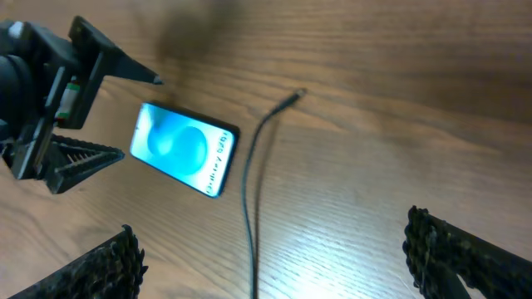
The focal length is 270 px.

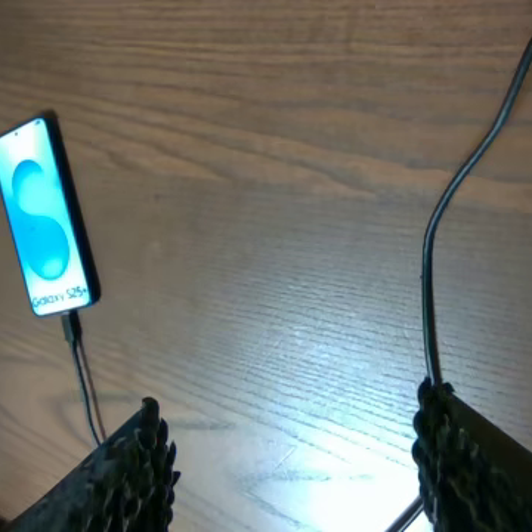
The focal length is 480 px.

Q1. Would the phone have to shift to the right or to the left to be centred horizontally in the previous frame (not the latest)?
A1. right

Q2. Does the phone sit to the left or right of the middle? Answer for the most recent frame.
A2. left

